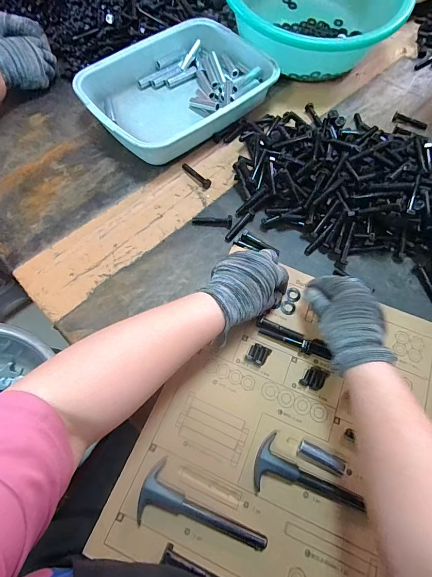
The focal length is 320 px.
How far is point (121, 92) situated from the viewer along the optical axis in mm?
609

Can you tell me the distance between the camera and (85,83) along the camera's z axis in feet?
1.810

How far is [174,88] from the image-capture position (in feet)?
2.036

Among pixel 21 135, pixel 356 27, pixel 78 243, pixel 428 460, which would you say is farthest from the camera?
pixel 356 27

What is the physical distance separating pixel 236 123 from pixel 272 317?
0.373 metres

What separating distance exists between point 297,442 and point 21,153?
62.3 cm

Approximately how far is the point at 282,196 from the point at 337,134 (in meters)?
0.149

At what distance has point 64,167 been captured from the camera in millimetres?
544

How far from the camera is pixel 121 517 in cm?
32.2

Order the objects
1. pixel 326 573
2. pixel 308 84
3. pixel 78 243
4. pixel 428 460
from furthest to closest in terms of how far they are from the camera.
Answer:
1. pixel 308 84
2. pixel 78 243
3. pixel 326 573
4. pixel 428 460

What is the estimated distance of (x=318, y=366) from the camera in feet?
1.275

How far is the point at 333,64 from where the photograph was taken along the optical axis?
0.597m

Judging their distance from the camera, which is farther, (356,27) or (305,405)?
(356,27)

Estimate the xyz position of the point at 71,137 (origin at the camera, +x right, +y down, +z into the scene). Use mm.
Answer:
(-260, -274, 579)

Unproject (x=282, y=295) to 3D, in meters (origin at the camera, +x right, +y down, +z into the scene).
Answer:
(0.088, 0.010, 0.421)

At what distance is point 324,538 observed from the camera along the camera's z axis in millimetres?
320

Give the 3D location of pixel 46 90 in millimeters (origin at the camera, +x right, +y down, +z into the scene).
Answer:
(-333, -389, 629)

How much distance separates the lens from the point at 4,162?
1.803 feet

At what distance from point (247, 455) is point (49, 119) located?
0.652 metres

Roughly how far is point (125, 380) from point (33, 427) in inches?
2.79

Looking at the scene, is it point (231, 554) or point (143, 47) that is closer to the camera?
point (231, 554)

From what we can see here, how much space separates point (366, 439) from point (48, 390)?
0.268 m
